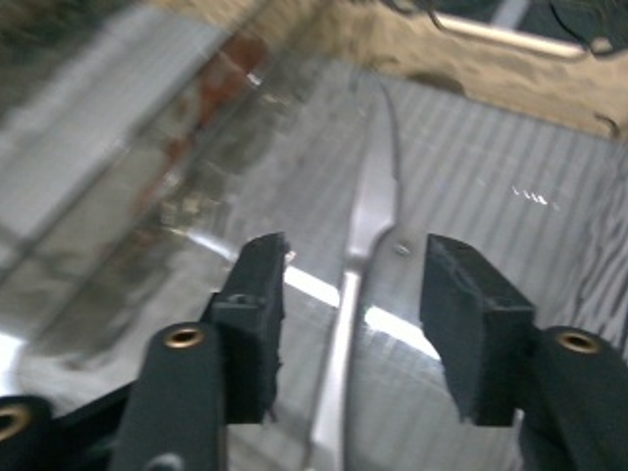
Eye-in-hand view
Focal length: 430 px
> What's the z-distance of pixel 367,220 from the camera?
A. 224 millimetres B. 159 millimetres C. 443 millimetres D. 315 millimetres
A
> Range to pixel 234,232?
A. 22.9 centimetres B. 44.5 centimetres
A
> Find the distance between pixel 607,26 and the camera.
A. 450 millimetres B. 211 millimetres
B
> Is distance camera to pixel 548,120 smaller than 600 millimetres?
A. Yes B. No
A
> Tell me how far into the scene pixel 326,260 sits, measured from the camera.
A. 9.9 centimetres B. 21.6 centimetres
B
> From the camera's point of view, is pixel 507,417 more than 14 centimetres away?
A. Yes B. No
B
